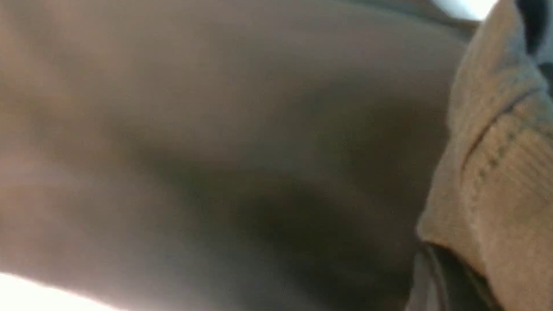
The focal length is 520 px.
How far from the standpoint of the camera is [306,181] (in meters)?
0.286

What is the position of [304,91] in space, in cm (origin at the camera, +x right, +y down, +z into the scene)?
(1.6, -3.6, 29.0)

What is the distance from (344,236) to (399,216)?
0.102ft

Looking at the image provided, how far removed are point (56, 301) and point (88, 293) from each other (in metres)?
0.020

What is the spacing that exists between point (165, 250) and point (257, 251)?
0.051m

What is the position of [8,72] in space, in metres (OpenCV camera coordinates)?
(-0.157, -0.049, 0.306)

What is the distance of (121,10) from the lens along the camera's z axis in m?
0.303

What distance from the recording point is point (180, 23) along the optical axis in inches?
11.82

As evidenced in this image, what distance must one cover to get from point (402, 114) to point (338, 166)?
4.5 cm

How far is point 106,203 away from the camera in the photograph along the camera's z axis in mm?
294

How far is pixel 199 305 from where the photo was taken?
0.286 meters

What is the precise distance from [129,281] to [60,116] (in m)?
0.103

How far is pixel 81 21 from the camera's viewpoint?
30.4 cm

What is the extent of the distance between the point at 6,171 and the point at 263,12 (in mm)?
173

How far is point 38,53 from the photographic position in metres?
0.305

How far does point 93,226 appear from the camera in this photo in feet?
0.965

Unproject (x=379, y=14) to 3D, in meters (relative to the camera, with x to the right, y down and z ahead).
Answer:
(0.057, -0.079, 0.291)

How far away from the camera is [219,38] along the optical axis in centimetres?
29.8
